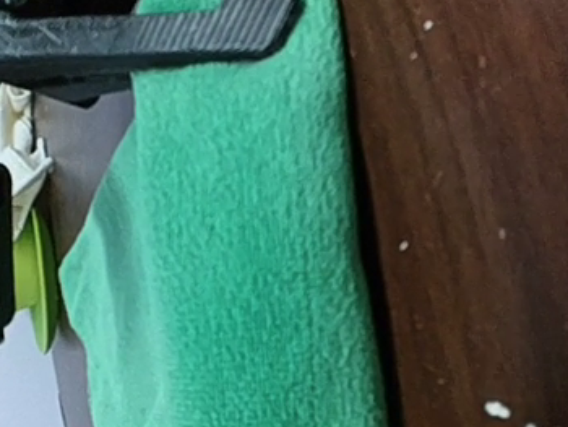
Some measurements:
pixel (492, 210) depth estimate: 8.3 cm.
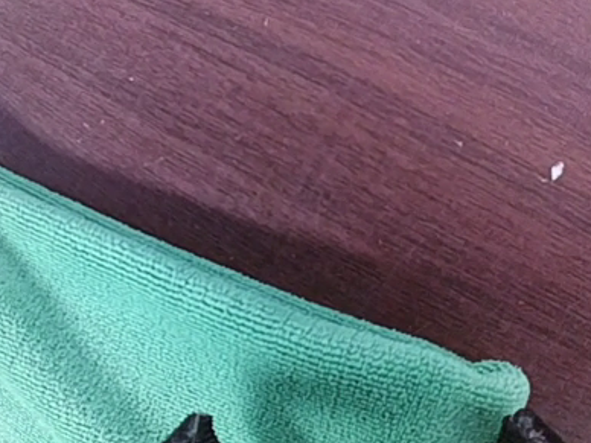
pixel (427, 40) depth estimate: 13.1 cm.
